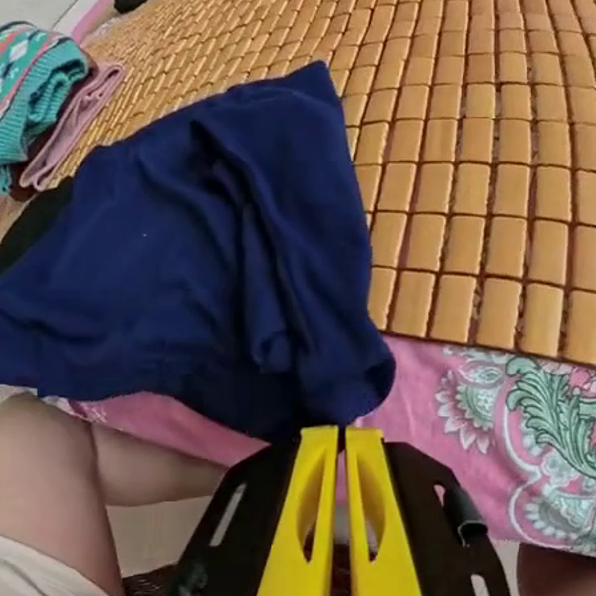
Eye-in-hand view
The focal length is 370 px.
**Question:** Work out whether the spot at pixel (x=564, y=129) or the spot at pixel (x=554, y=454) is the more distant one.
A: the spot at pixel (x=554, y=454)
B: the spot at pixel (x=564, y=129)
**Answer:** B

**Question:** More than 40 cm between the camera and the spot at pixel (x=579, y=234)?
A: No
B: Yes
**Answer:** A

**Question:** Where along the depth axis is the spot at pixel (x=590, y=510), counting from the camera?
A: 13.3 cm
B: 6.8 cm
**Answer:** A

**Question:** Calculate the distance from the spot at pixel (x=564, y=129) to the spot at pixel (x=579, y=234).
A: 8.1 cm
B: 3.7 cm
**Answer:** A

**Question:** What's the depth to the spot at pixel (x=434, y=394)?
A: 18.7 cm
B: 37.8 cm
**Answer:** A

